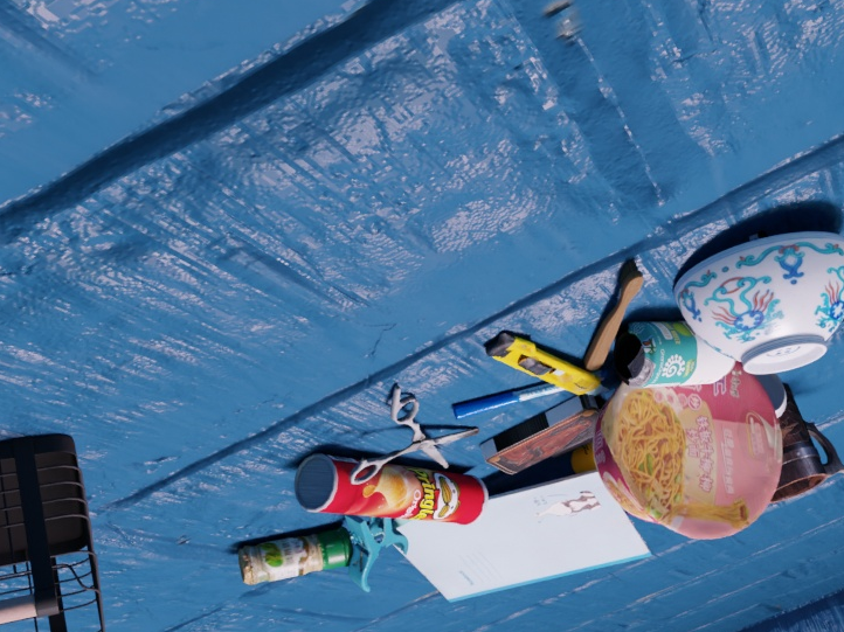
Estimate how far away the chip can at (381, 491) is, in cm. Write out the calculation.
Edges: (294, 480), (483, 505)
True span across the view ≈ 17.7 cm
Span in the image = √((483 − 294)² + (505 − 480)²) = 191 px
Focal length ≈ 1070 px
Distance = focal length × true span ÷ span in the image = 1070 × 17.7 ÷ 191 = 99.2 cm
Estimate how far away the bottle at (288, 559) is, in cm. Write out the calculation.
Edges: (240, 567), (351, 545)
True span across the view ≈ 11.5 cm
Span in the image = √((351 − 240)² + (567 − 545)²) = 113 px
Distance = focal length × true span ÷ span in the image = 1070 × 11.5 ÷ 113 = 108.9 cm
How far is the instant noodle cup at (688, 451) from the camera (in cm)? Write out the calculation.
Edges: (593, 450), (782, 450)
True span across the view ≈ 17.2 cm
Span in the image = 782 − 593 = 189 px
Distance = focal length × true span ÷ span in the image = 1070 × 17.2 ÷ 189 = 97.4 cm
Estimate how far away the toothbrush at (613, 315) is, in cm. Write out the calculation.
Edges: (636, 264), (590, 371)
True span across the view ≈ 9.3 cm
Span in the image = √((636 − 590)² + (371 − 264)²) = 116 px
Distance = focal length × true span ÷ span in the image = 1070 × 9.3 ÷ 116 = 85.8 cm
